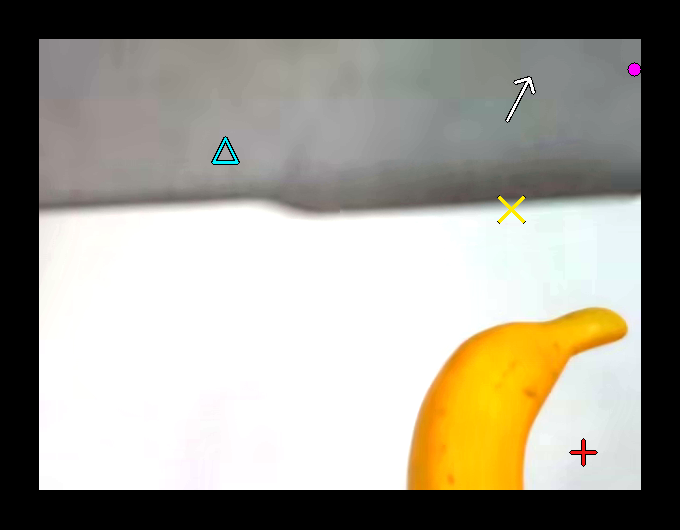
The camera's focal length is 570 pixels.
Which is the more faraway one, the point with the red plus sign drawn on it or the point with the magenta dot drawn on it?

The point with the magenta dot drawn on it

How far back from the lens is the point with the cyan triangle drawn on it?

About 19.2 inches

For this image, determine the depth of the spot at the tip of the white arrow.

About 19.3 inches

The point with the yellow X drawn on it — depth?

About 20.3 inches

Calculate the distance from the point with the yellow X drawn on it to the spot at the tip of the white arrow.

About 4.4 inches

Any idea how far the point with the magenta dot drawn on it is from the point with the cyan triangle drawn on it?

About 14.1 inches

